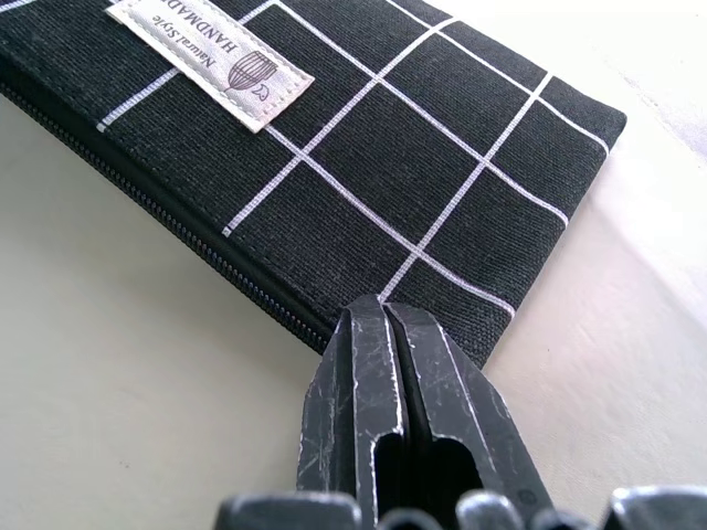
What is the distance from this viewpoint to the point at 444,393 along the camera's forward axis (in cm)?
6.3

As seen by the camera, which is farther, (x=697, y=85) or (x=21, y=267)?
(x=697, y=85)

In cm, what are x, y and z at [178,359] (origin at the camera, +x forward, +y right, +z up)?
(10.3, -4.0, -2.3)

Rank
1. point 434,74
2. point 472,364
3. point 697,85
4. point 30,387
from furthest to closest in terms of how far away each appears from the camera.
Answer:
point 697,85, point 434,74, point 30,387, point 472,364

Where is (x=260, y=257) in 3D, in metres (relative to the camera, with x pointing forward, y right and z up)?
(0.099, -0.020, 0.002)

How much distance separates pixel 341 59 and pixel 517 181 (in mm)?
63

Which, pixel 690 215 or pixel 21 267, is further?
pixel 690 215

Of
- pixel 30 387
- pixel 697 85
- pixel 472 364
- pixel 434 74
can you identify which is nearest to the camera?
pixel 472 364

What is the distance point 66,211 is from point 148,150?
1.25 inches

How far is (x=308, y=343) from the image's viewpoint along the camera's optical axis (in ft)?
0.323

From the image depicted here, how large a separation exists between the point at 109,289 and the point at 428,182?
0.087 m

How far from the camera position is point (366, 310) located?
89mm

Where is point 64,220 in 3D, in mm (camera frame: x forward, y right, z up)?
(113, -74, 12)

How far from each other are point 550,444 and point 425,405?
0.066 meters

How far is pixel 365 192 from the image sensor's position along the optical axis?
0.113m

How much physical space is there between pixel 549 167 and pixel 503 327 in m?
0.054

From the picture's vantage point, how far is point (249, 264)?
99mm

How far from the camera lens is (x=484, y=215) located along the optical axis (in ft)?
0.387

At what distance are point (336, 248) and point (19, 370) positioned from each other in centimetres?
7.8

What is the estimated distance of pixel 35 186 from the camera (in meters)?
0.116

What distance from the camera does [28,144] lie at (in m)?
0.121

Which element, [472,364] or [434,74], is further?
[434,74]

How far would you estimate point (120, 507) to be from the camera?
0.294 feet
